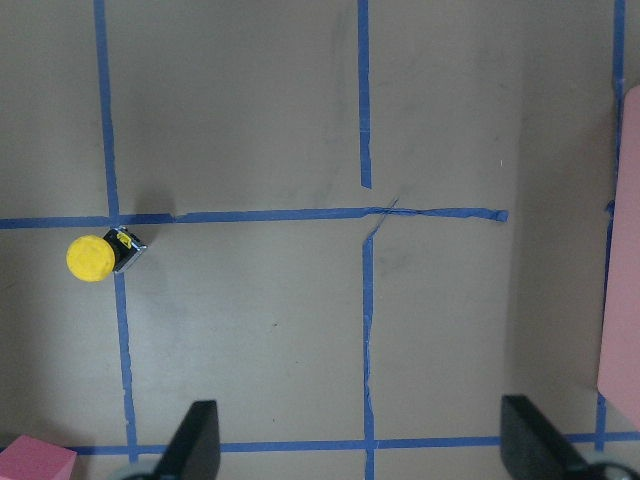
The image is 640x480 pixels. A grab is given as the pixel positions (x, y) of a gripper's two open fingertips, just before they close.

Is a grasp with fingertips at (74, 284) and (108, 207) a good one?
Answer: Yes

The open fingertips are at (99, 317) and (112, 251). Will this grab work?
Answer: No

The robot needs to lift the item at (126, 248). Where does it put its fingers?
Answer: [[96, 222], [116, 286]]

